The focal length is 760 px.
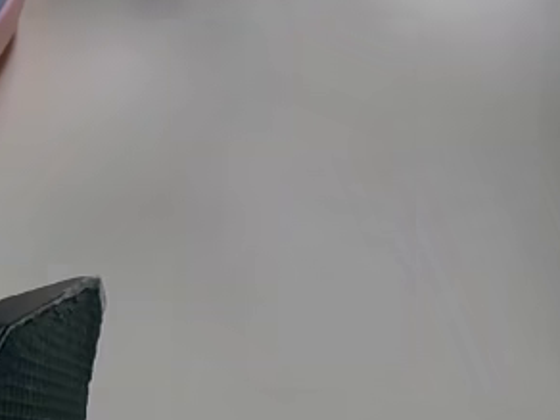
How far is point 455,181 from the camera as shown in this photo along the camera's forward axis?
0.697ft

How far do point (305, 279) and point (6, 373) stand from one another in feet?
0.422

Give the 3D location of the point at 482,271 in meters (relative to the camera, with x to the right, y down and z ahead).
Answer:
(0.051, 0.016, 0.190)

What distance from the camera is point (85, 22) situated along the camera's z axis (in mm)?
297

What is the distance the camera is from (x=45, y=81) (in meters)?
0.273

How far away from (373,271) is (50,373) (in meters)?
0.122

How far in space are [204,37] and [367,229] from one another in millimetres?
114

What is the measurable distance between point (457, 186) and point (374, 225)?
0.027 metres

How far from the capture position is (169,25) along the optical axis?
0.946 ft

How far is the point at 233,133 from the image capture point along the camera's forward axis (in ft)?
0.790

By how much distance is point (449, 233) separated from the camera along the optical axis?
0.200 meters

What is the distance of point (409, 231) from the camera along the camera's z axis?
203 mm

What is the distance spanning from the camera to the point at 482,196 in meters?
0.207

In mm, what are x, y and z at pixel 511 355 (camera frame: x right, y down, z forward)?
(53, 34, 173)

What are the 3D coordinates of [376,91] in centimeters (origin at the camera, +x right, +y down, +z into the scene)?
(3.1, -3.8, 24.5)

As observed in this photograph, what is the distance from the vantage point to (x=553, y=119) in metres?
0.225
